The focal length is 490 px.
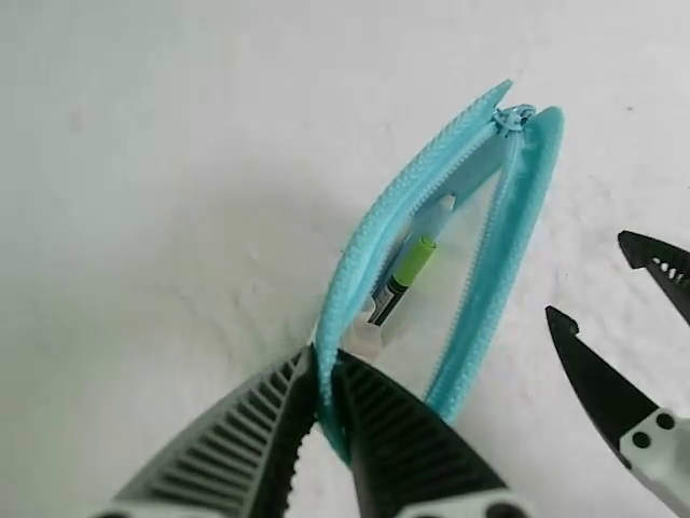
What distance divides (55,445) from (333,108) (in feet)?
0.998

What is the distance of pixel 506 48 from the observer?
1.270ft

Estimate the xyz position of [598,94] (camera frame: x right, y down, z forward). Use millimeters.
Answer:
(190, -125, 368)

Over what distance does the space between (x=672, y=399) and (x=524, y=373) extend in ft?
0.287

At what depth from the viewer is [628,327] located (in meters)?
0.311

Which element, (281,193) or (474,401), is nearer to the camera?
(474,401)

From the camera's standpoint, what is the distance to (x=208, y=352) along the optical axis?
32.6cm

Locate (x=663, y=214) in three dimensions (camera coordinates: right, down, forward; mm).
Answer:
(217, -32, 334)

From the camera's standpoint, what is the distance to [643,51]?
37.7 centimetres

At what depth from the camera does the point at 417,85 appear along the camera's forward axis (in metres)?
0.382

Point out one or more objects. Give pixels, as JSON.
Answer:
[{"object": "green pen", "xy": [410, 262]}, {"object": "pouch", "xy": [474, 248]}]

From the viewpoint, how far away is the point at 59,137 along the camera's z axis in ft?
1.280

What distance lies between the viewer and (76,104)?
40.0 centimetres

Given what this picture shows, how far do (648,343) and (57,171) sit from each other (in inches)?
17.25

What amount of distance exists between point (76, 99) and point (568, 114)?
38.9 cm

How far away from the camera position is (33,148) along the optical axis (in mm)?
389

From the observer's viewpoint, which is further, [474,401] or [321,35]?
[321,35]
